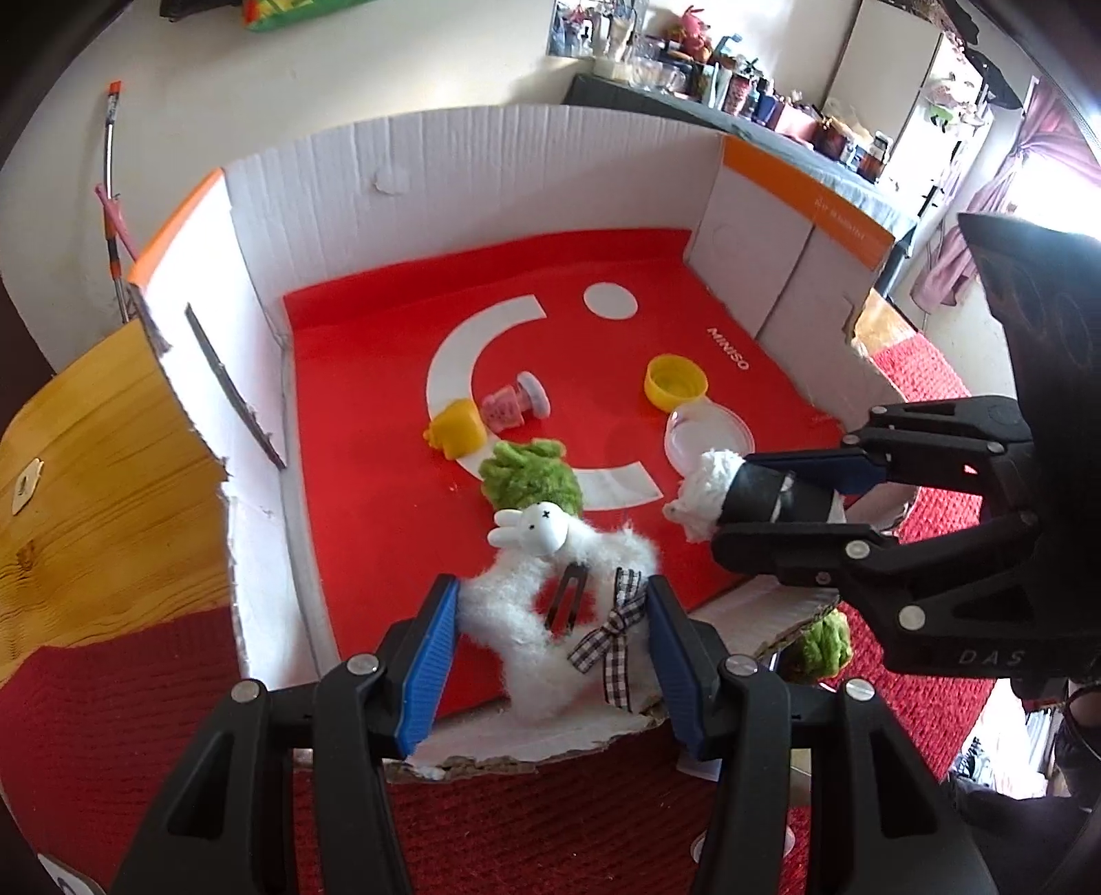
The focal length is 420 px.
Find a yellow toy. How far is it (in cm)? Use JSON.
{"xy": [456, 430], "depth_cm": 15.5}
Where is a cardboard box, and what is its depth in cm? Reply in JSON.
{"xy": [426, 184], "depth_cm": 16.2}
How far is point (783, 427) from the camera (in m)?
0.19
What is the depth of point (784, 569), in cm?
10.8
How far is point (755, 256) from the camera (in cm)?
21.0
